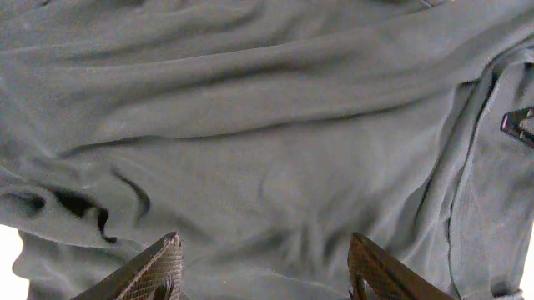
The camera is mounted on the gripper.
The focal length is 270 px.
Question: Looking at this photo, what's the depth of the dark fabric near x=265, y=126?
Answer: The distance from the camera to the dark fabric is 9.8 inches.

